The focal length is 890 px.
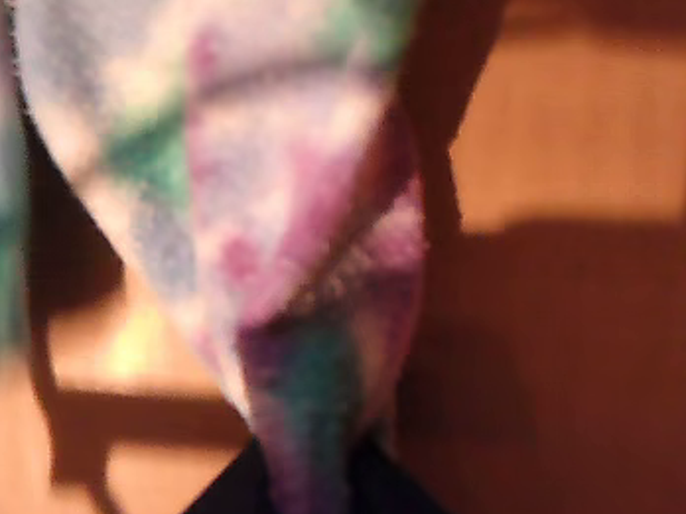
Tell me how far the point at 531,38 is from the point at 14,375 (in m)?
0.095

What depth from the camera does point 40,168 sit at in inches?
5.38

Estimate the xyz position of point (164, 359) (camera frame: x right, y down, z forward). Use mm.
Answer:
(-28, 16, 139)

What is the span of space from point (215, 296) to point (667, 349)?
6.7 centimetres

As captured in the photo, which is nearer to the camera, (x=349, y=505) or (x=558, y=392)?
(x=349, y=505)

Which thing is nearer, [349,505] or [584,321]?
[349,505]

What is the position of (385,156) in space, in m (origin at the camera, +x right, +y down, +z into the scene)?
(0.005, -0.013, 0.113)

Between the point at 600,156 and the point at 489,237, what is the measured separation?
0.063ft

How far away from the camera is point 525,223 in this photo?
0.436 ft

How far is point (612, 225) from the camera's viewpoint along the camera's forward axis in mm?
132

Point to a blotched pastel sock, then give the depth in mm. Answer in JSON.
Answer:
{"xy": [247, 105], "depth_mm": 111}

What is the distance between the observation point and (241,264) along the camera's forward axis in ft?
0.369

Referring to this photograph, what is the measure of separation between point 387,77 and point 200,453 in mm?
68

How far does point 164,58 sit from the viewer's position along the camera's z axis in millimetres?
114

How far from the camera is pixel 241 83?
11.1 cm

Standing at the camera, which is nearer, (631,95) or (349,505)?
(349,505)

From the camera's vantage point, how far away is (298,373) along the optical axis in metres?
0.110

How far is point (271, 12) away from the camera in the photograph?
4.29 inches
